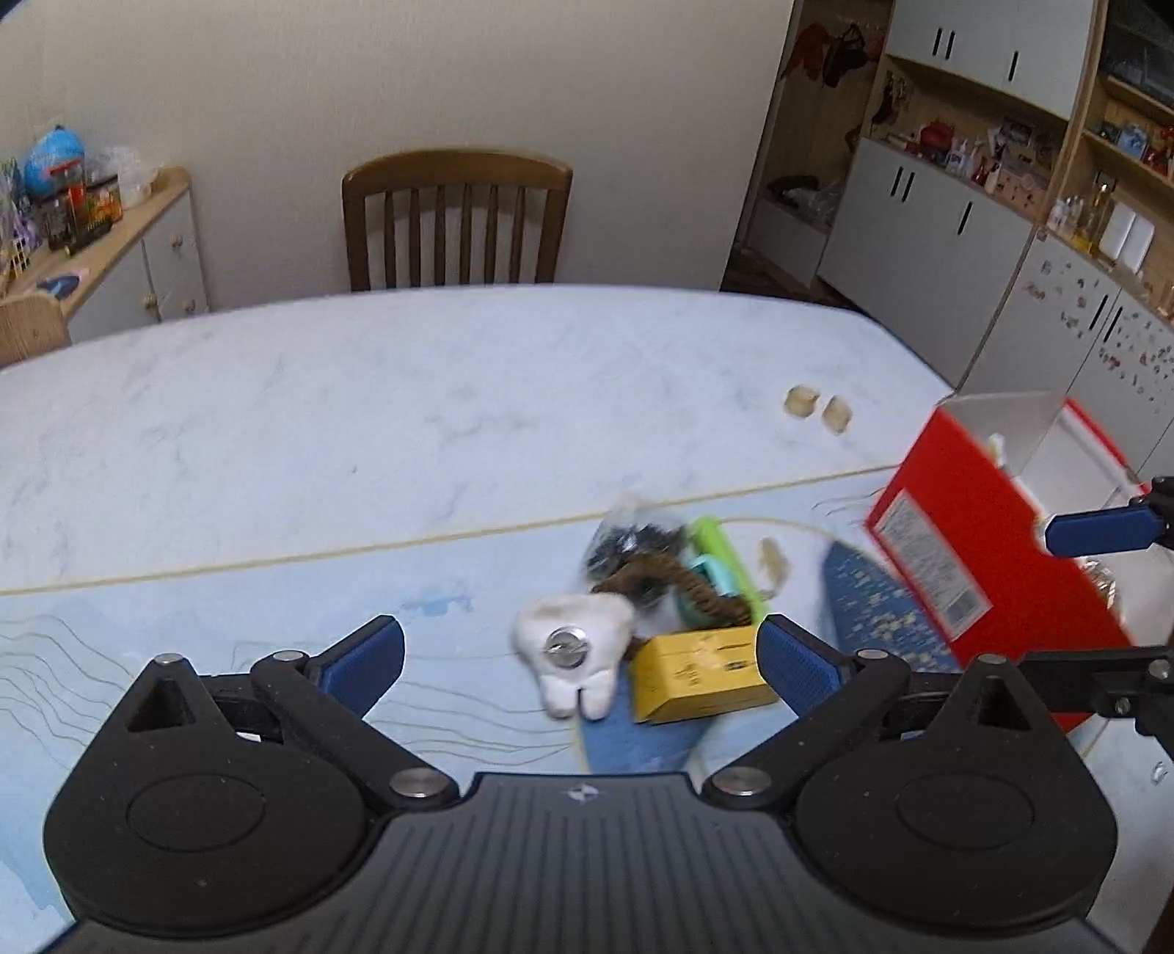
1. So which is further, the white plush tooth at 601,621 or the green tube at 706,534?
green tube
2. Looking at the picture, what's the actual width of the white plush tooth at 601,621, in millimeters? Digits only.
47
